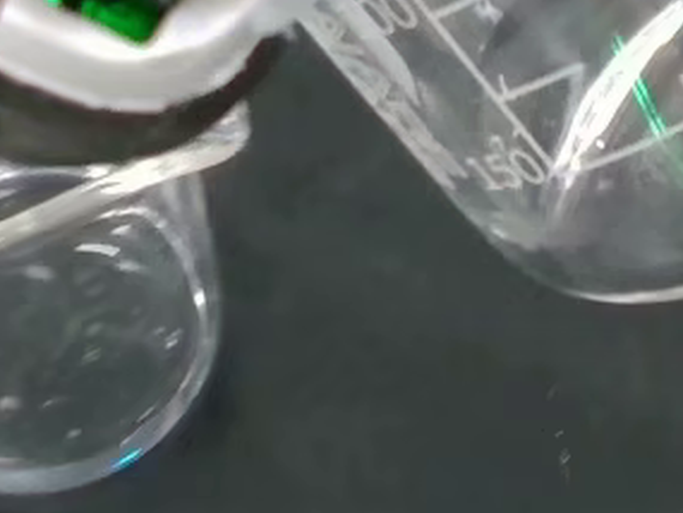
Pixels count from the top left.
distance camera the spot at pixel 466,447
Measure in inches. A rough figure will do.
I'd estimate 11 inches.
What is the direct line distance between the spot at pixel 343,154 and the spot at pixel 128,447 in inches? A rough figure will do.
Best guess: 3 inches.
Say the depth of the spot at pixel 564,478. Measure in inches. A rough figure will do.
About 11 inches.
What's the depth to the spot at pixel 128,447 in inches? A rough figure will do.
Around 10 inches.
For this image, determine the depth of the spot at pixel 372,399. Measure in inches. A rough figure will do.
Around 11 inches.
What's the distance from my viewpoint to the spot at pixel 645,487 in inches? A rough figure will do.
About 10 inches from the camera.
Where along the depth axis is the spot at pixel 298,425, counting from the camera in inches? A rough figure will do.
Close to 11 inches.
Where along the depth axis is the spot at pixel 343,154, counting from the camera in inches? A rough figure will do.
Roughly 12 inches from the viewpoint.
